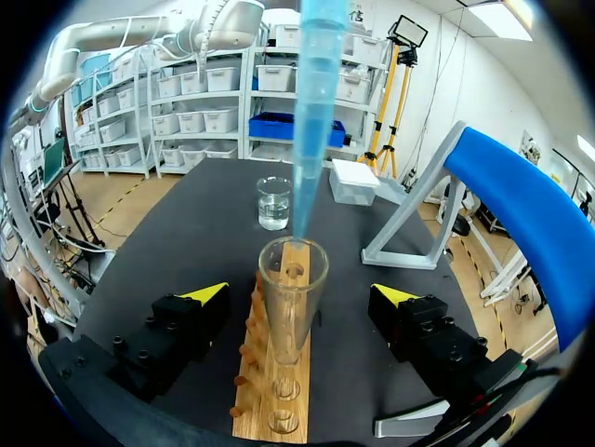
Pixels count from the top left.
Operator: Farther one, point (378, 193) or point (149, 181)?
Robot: point (149, 181)
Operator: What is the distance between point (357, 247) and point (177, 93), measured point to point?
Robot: 221.0 centimetres
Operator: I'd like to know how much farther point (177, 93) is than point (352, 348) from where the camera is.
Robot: 122.4 centimetres
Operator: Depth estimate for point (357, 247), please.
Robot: 35.8 centimetres
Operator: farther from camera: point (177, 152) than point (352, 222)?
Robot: yes
